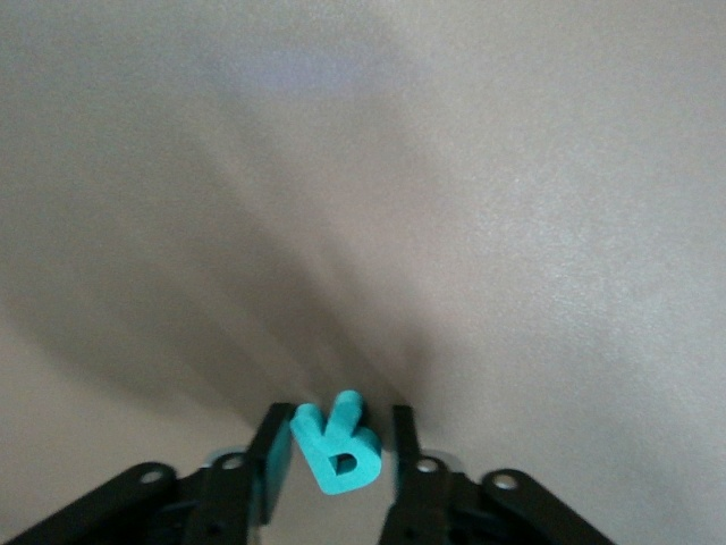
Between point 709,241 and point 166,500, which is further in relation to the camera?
point 709,241

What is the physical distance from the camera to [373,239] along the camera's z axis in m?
0.139

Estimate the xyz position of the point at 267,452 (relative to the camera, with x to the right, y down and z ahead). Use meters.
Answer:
(-0.029, 0.051, 0.128)

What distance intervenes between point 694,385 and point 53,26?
0.229 m

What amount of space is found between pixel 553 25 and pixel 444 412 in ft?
0.405

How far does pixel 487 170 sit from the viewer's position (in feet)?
0.431

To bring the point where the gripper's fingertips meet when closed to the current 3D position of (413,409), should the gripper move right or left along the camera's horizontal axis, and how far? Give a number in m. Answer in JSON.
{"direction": "right", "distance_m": 0.027}

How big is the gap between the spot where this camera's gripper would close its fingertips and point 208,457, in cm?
4.9

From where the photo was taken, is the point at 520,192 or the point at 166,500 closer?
the point at 166,500

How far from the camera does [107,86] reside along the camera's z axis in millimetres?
133

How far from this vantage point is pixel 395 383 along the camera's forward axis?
0.496 feet

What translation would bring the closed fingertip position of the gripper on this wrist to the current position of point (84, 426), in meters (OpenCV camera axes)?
(-0.096, -0.006, 0.000)

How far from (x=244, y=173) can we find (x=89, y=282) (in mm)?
68

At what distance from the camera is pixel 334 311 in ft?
0.478

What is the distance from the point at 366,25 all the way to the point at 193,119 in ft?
0.192

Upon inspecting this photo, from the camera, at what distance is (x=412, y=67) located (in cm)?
12.6

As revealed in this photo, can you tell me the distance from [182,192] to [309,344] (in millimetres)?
64

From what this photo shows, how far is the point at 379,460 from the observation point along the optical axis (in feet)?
0.488

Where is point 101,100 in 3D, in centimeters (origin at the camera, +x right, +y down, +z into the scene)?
(-8.1, -5.4, 13.4)

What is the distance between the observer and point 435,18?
0.400ft

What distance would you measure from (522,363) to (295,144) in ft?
0.333

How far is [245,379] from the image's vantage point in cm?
15.5

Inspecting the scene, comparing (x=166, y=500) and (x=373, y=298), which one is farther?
(x=373, y=298)

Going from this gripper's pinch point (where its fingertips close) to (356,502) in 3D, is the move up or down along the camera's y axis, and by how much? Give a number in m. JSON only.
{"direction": "down", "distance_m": 0.023}

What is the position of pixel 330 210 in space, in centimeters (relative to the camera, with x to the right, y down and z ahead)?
(-1.1, -2.1, 13.7)
